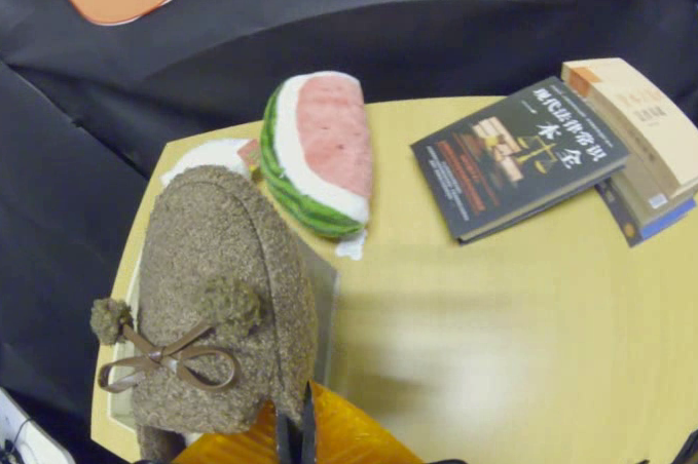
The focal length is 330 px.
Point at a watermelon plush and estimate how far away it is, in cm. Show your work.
Position in the image: (314, 126)
Edges: (261, 157), (371, 153)
Size in the image = sqrt((371 - 261)^2 + (157 - 153)^2) = 110 px
Actual size: about 14.2 cm
Depth = focal length * actual size / size in the image = 330 * 14.2 / 110 = 42.6 cm
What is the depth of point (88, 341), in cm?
80.7
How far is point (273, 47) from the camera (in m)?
0.545
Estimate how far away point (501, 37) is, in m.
0.429
